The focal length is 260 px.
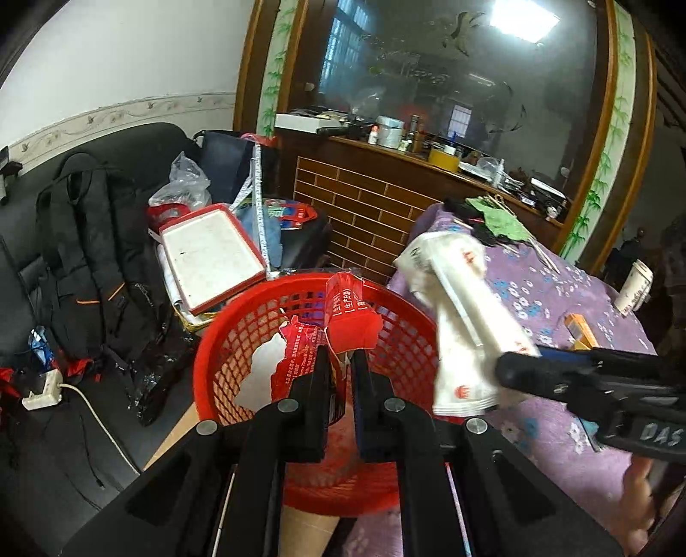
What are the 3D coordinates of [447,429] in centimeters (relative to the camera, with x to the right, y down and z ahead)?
(3.3, 4.6, 6.9)

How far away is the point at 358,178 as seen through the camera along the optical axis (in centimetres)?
91.2

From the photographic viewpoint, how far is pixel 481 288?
134 millimetres

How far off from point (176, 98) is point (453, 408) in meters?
1.41

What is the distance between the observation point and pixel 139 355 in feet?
1.53

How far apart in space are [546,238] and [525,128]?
44.2 cm

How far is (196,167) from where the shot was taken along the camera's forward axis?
27.56 inches

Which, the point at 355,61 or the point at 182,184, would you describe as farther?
the point at 355,61

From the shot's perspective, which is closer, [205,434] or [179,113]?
[205,434]

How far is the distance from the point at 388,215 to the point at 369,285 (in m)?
0.73

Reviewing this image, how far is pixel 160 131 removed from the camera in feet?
2.26

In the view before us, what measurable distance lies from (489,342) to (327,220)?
93.5cm

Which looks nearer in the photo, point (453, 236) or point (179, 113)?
point (453, 236)

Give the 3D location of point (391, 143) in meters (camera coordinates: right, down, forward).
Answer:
(0.183, -0.520, 0.856)

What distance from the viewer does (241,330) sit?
0.685 feet

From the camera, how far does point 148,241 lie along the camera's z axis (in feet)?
1.62

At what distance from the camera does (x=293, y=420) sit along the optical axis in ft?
0.24

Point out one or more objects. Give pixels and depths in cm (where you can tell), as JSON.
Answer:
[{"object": "red-rimmed white tray", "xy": [209, 258], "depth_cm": 60.0}, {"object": "black backpack", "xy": [98, 265]}, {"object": "red mesh basket", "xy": [398, 334]}, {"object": "torn red carton", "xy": [348, 317], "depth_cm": 11.2}, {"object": "black sofa", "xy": [17, 221]}, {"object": "paper cup", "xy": [635, 285]}]
